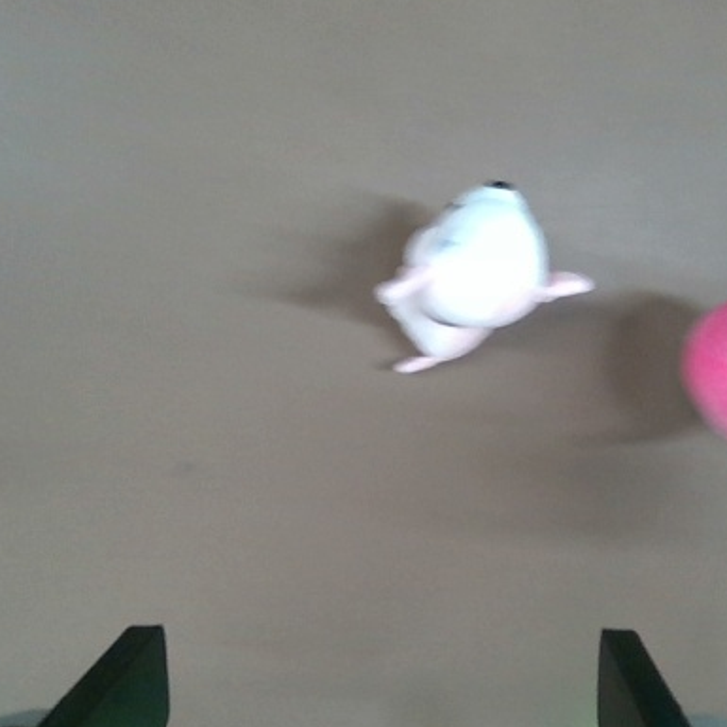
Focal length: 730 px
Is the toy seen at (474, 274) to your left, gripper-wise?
No
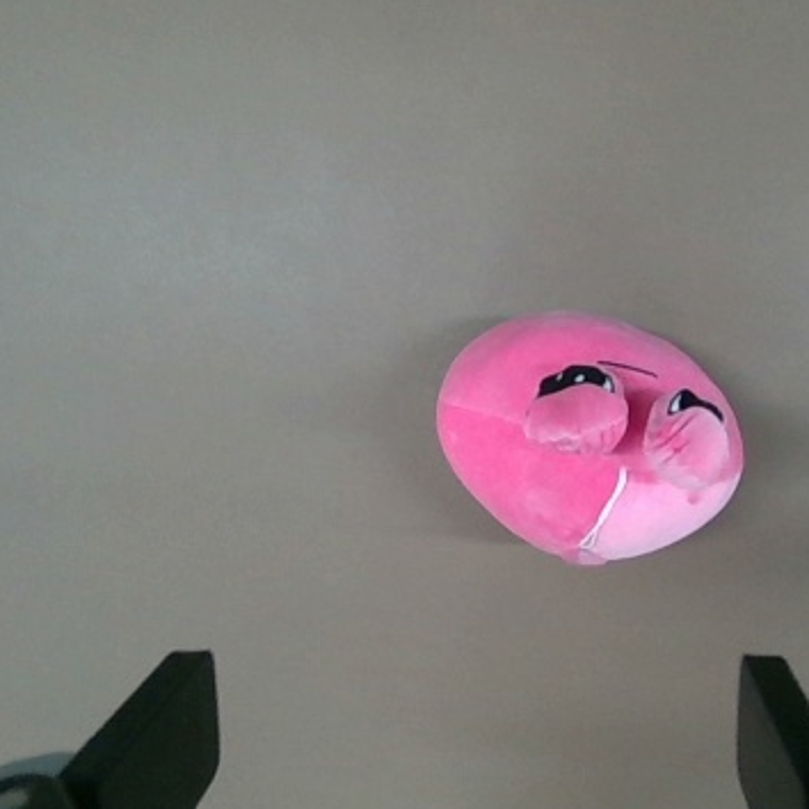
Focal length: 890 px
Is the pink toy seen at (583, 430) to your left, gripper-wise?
No
